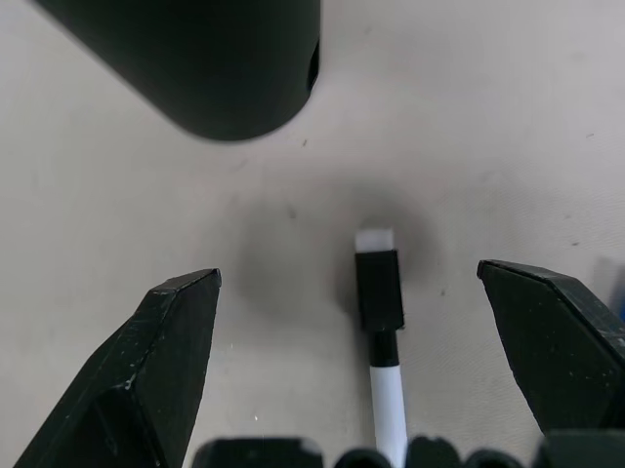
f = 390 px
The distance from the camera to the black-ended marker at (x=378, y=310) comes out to four inches.
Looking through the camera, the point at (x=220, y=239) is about five inches away.
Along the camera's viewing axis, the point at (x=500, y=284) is four inches out.
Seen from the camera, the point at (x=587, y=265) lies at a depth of five inches.
